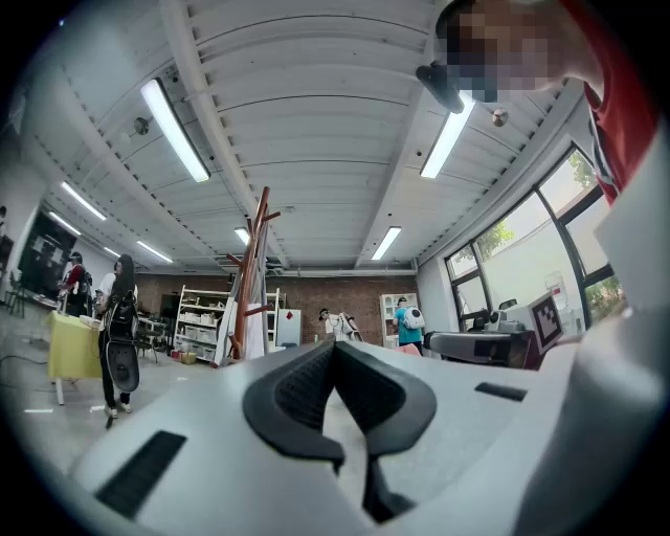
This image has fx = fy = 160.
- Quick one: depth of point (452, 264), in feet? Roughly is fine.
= 11
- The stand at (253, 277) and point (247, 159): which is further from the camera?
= point (247, 159)
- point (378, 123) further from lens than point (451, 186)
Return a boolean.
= False
